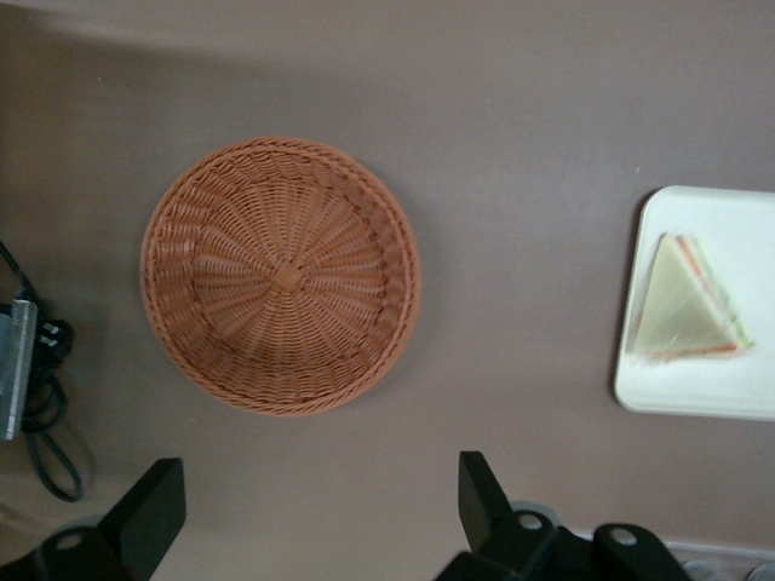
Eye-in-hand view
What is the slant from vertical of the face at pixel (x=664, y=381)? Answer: 89 degrees.
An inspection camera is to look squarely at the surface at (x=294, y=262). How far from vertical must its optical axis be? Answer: 3 degrees.
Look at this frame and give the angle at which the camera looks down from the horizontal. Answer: 81 degrees.
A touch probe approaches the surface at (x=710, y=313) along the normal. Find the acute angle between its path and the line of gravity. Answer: 0 degrees.
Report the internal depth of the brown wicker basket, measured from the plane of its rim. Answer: 44 mm.
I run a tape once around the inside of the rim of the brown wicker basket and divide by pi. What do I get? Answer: 275 mm.
